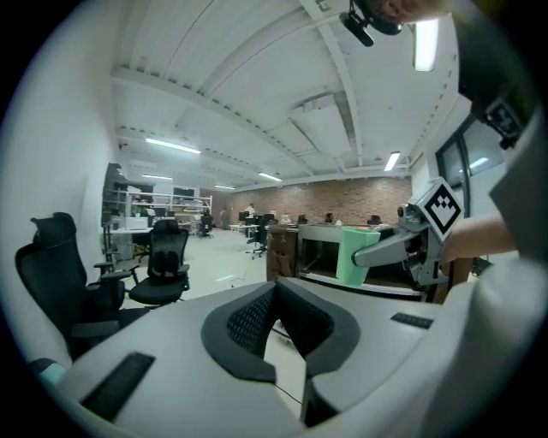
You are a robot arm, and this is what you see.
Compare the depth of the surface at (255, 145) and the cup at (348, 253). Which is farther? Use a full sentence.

Comparing the cup at (348, 253) and the surface at (255, 145), the more distant object is the surface at (255, 145).

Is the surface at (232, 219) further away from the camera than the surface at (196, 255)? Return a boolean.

true

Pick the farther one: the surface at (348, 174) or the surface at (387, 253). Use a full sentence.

Comparing the surface at (348, 174) with the surface at (387, 253), the object at greater depth is the surface at (348, 174).

